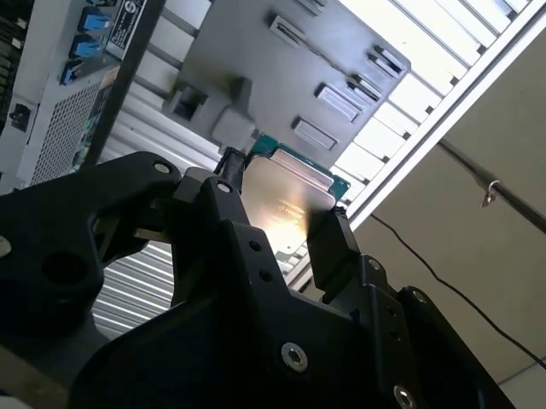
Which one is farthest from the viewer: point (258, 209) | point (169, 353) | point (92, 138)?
point (92, 138)

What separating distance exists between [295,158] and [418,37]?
33.1cm

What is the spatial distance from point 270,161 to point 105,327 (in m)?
0.610

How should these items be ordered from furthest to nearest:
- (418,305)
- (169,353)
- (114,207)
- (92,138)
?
(92,138) → (418,305) → (114,207) → (169,353)

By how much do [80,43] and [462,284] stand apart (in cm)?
196.0

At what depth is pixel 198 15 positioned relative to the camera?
35.3 centimetres

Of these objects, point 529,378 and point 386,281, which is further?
point 529,378

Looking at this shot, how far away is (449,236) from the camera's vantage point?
156.3 cm

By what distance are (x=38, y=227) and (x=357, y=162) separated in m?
0.421

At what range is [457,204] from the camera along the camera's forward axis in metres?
1.468

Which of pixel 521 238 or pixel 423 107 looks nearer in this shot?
pixel 423 107

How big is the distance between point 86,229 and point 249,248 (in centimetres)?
3.6

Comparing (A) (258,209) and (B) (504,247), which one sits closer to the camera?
(A) (258,209)

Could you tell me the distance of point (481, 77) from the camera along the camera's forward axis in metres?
0.396

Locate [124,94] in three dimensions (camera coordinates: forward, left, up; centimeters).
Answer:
(37.8, 16.7, 12.4)

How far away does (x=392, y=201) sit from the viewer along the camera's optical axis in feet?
4.756

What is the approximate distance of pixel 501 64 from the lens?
0.385 metres

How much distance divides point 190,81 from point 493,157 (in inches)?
55.37

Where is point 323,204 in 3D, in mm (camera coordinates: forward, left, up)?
(144, -22, 0)

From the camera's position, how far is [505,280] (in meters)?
1.735

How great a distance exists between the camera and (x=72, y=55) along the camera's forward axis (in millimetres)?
234

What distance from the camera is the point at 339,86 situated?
0.390 m

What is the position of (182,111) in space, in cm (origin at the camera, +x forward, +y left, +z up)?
(37.5, 9.9, 10.3)
